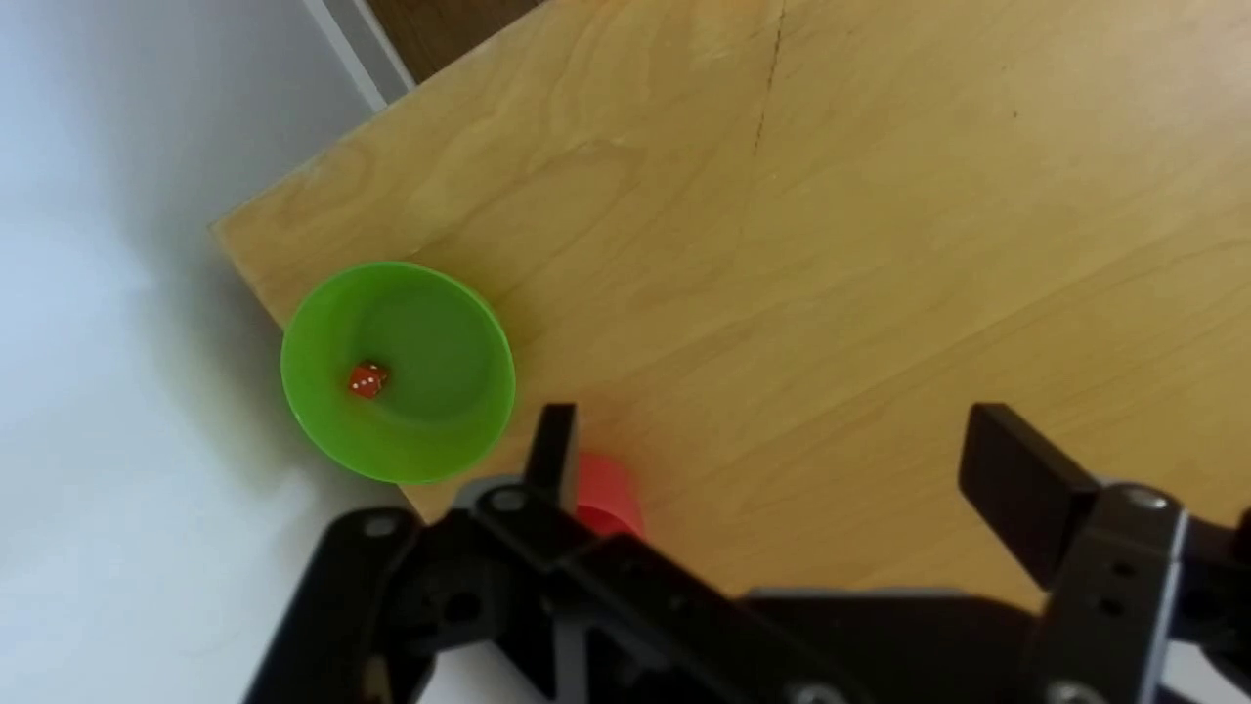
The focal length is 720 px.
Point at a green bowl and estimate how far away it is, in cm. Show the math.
Position in the image: (450, 441)
Edges: (398, 262), (398, 484)
Size in pixels = 484 - 262 = 222 px
Real size ≈ 11.8 cm
Distance = focal length × real size / size in pixels = 720 × 11.8 / 222 = 38.3 cm
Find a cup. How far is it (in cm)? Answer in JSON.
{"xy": [605, 489], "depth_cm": 36.8}
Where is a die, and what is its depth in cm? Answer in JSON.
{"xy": [368, 380], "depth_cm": 40.3}
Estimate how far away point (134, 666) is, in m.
0.307
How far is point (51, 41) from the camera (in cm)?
42.1
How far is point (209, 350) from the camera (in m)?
0.427
